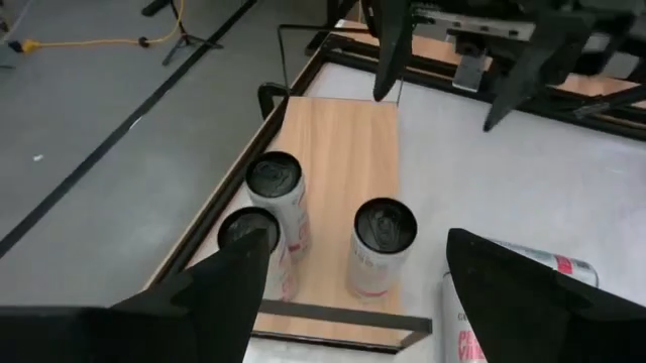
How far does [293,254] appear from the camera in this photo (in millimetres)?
403

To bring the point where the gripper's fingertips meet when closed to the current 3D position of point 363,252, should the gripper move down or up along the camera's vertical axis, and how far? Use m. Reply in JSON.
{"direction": "down", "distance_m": 0.041}

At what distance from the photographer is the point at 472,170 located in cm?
56.0

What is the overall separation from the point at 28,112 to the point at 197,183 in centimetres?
121.2

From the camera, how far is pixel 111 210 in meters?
1.490

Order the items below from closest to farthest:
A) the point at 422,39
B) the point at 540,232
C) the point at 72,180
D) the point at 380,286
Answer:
the point at 380,286 < the point at 540,232 < the point at 422,39 < the point at 72,180

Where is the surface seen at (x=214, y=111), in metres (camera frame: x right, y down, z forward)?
(-0.627, -0.412, 1.834)

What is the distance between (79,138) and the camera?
1745 mm

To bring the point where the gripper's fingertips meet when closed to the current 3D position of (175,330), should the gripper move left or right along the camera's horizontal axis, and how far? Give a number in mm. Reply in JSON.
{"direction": "left", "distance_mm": 35}

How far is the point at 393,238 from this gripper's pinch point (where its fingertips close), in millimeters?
178

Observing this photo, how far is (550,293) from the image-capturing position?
0.063 metres

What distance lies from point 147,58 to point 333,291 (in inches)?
90.66

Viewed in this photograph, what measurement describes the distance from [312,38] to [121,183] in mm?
1465

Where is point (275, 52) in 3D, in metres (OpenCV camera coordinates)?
(-0.331, -0.858, 2.119)

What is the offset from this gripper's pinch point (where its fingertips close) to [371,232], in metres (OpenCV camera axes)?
(0.030, 0.023, 0.174)

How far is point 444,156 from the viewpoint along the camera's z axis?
57.8cm

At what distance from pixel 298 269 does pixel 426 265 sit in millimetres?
186

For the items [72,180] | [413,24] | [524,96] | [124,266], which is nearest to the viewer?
[524,96]

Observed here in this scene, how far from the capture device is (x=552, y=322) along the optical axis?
0.204ft

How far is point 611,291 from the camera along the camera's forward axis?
1.454ft

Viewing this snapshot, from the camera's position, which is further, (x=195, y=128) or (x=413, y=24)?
(x=195, y=128)

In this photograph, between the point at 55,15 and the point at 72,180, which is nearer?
the point at 72,180

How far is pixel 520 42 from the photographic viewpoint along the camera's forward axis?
23.9 centimetres

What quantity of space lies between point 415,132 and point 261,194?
398mm

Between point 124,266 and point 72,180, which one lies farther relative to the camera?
point 72,180

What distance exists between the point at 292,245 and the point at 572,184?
487mm

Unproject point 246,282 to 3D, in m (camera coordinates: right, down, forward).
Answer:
(-0.020, 0.025, 0.084)
